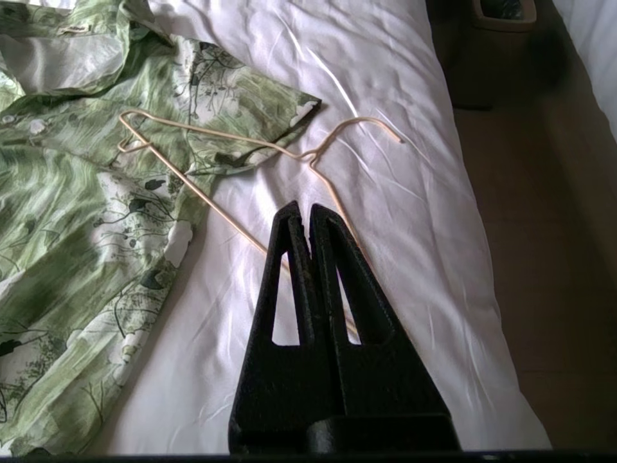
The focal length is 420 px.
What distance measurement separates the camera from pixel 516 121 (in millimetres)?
1400

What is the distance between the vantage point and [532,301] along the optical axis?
3.398ft

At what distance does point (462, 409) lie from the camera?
0.324 meters

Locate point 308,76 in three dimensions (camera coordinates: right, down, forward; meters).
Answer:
(-0.002, -0.199, 0.535)

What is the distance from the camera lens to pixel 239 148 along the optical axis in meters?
0.452

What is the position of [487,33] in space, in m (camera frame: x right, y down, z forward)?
(0.500, -0.556, 1.200)

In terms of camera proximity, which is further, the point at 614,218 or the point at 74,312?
the point at 614,218

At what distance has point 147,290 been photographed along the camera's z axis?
341 mm

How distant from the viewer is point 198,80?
0.491m

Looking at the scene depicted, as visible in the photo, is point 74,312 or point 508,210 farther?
point 508,210

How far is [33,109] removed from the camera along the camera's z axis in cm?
47.7

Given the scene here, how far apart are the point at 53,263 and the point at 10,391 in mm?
110

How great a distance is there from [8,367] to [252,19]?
0.536m

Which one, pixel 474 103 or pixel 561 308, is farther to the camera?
pixel 474 103

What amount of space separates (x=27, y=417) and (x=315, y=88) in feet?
1.476

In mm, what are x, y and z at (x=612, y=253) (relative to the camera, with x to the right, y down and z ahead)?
(770, 57, 1108)

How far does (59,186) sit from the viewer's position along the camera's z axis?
1.372 feet

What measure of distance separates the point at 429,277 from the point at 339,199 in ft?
0.381

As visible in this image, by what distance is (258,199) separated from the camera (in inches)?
16.71

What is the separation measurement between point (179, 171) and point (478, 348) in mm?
333

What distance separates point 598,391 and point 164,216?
3.226 feet

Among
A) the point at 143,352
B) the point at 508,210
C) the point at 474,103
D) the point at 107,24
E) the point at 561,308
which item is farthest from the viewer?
the point at 474,103

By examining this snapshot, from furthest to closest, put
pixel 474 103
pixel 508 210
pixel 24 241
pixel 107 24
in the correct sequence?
pixel 474 103, pixel 508 210, pixel 107 24, pixel 24 241
